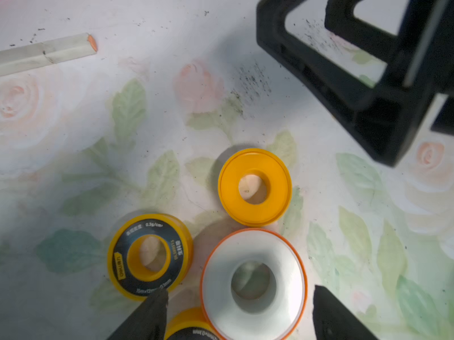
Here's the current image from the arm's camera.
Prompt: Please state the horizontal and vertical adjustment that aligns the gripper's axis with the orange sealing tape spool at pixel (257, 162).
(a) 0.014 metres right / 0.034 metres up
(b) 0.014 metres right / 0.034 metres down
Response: a

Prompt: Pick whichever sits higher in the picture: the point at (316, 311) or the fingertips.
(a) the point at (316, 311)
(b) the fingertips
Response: b

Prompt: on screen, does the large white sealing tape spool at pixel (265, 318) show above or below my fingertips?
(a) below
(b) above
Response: a

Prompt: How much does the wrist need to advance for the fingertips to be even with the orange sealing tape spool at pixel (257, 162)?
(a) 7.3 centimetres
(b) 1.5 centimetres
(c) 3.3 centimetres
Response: a

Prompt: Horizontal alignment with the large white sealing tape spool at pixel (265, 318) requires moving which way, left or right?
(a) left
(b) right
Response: b

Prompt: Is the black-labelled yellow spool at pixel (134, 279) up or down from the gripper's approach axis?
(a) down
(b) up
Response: a

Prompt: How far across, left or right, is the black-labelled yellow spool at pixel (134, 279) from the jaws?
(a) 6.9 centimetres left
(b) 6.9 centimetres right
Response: a

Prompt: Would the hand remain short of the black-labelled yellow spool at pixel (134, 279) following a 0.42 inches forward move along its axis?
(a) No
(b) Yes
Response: b

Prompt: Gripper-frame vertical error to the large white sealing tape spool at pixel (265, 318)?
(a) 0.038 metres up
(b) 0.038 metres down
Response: b

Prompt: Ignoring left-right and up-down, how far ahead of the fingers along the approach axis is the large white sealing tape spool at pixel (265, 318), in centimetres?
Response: 0.9 centimetres

